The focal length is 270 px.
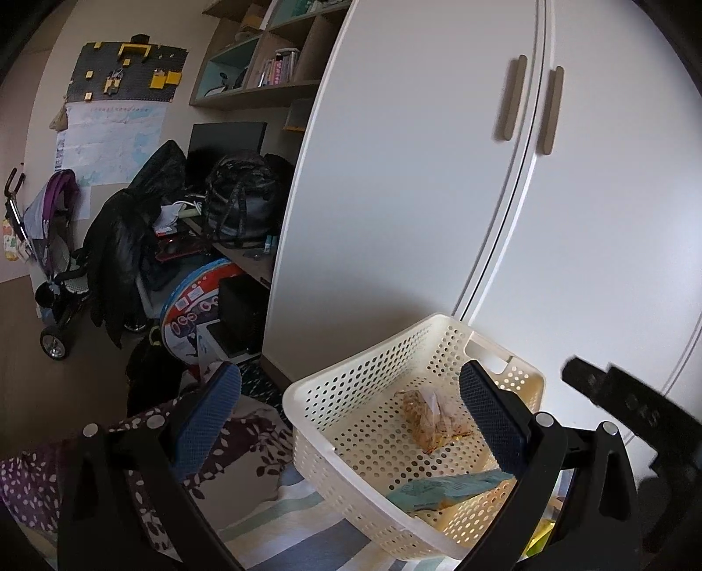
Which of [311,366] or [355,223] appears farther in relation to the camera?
[311,366]

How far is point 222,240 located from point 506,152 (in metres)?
0.84

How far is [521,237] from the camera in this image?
1.091 feet

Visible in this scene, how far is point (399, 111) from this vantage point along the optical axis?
39.6 cm

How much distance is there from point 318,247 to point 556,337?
481mm

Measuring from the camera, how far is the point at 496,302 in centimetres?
37.4

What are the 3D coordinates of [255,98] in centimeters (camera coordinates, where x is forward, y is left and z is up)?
(103.7, 45.5, 93.1)

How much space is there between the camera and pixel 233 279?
2.848 feet

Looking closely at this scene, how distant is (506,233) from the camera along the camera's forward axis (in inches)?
13.58

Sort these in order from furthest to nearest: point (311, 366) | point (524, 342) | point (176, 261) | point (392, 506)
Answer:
1. point (176, 261)
2. point (311, 366)
3. point (524, 342)
4. point (392, 506)

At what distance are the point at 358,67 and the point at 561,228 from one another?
476mm

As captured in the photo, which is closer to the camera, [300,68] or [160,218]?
[300,68]

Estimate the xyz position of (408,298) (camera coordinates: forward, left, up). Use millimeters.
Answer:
(463, -105, -19)

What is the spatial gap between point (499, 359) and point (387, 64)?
54.4 cm

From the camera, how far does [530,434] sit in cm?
5.9

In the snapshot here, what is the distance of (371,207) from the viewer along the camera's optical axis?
472 millimetres

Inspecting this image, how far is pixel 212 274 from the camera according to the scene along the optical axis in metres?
0.87

